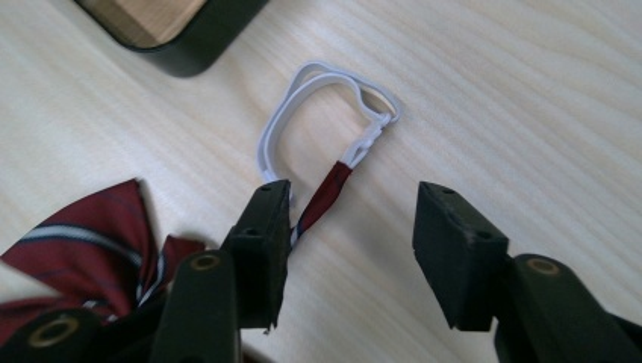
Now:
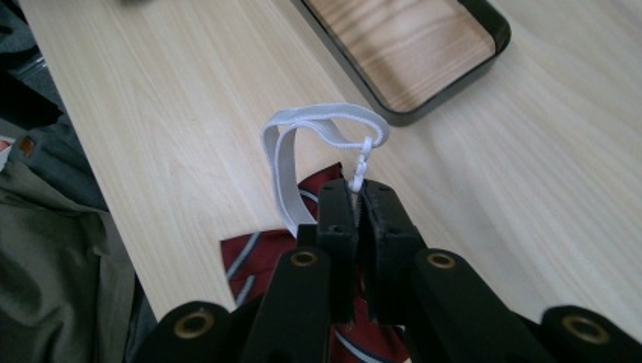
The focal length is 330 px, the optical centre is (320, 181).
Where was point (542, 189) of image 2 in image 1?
[418, 123]
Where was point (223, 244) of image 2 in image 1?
out of view
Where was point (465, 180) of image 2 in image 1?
[305, 136]
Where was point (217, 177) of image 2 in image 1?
out of view
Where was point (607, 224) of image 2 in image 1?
[514, 152]
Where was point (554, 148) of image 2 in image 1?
[423, 57]
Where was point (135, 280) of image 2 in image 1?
out of view
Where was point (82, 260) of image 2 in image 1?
out of view
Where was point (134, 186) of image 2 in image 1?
out of view
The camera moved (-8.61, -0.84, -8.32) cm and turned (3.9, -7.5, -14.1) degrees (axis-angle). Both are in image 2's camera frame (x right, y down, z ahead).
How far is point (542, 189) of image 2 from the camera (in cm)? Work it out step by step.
Match in image 1: (418, 123)
Lens distortion: small
With the camera's turn undone = (418, 123) rotated by (-3.9, 7.5, 14.1) degrees = (475, 175)
Disparity in x = 475 - 542 = -67 px
Pixels from centre = 475 - 320 = 155 px
Depth = (focal length × move right - pixels from centre × move ahead) / disparity = (330 × (-8.61) - 155 × (-8.32)) / (-67) = (-2841.3 - (-1289.6)) / (-67) = -1551.7 / (-67) = 23.2 cm
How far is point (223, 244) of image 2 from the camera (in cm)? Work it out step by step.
Match in image 1: out of view, so can't triangulate
Depth by eye ≈ 24.9 cm
